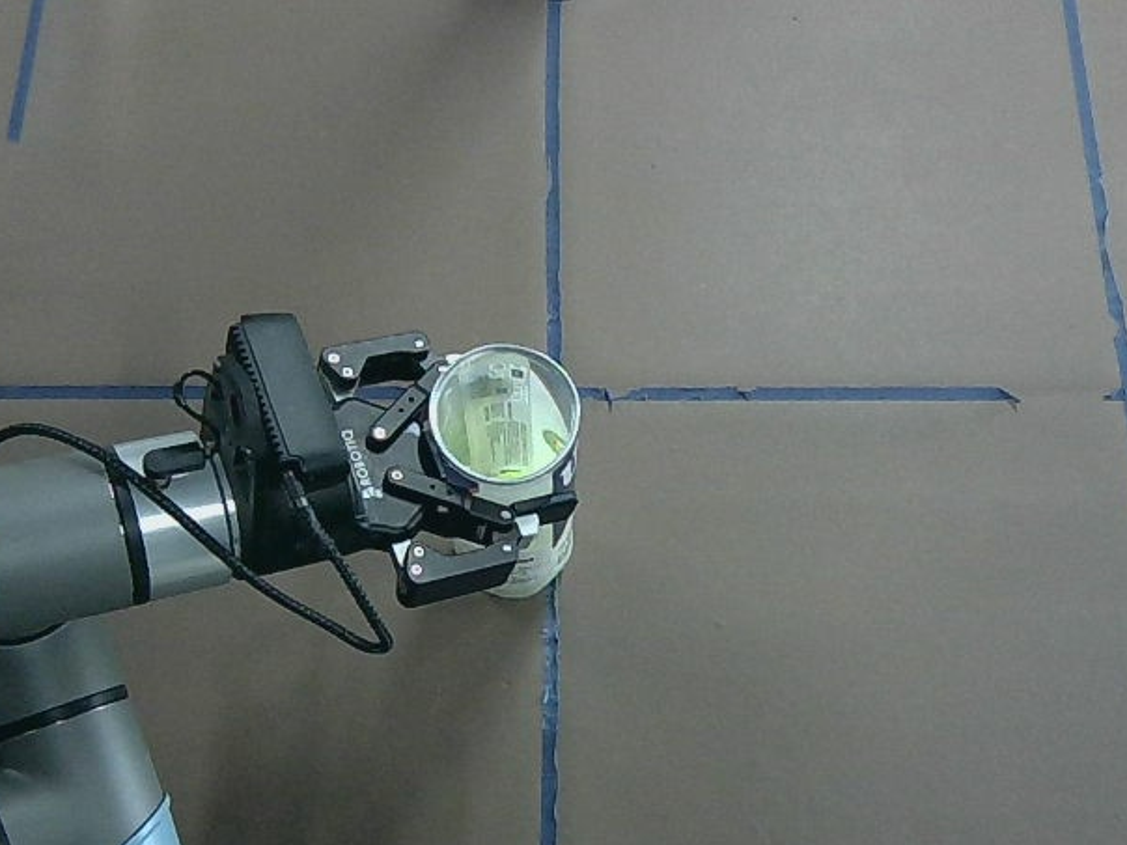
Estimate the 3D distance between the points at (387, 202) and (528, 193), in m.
0.104
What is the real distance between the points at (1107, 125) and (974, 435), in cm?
28.4
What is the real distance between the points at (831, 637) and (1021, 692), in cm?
12.3
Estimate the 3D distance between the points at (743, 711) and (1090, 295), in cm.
40.2
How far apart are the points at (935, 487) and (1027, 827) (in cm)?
22.8
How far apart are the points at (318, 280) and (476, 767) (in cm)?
37.1
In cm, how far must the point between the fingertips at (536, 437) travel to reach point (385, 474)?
9.3
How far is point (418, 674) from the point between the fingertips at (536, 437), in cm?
20.4
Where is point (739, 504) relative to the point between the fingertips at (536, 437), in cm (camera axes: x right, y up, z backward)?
12.9, -3.0, -16.7
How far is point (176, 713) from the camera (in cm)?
82.0
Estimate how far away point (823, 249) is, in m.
0.939
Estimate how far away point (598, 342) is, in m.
0.911
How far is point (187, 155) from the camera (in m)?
0.969
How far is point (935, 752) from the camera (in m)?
0.815
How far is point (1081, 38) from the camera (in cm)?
101.1
